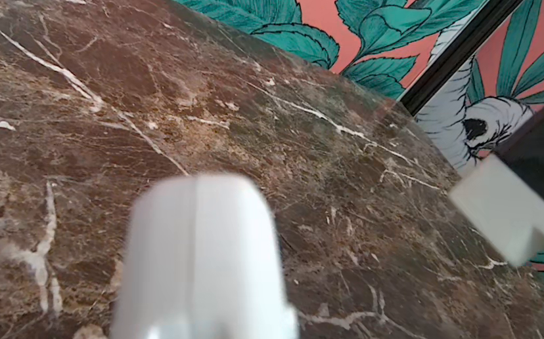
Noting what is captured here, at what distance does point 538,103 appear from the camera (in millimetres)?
715

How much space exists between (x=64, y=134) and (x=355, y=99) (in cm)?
47.2

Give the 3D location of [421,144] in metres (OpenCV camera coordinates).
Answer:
(0.229, -0.038, 0.701)

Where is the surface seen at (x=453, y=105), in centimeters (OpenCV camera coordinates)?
(32.3, -11.0, 81.7)

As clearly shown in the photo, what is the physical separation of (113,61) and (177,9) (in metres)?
0.170

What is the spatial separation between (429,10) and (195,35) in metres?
0.442

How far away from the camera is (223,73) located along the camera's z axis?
44.5 centimetres

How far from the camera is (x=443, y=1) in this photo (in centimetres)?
73.1

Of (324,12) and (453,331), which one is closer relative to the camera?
(453,331)

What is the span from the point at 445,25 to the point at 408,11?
0.095 m

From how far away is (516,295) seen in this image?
51.2 centimetres

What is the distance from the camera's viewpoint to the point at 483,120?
30.46 inches

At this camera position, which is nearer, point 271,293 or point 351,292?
point 271,293

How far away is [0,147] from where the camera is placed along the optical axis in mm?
222

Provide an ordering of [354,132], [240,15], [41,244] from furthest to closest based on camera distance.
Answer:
[240,15] → [354,132] → [41,244]

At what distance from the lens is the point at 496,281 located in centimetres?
50.7

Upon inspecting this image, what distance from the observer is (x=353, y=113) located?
0.604 metres
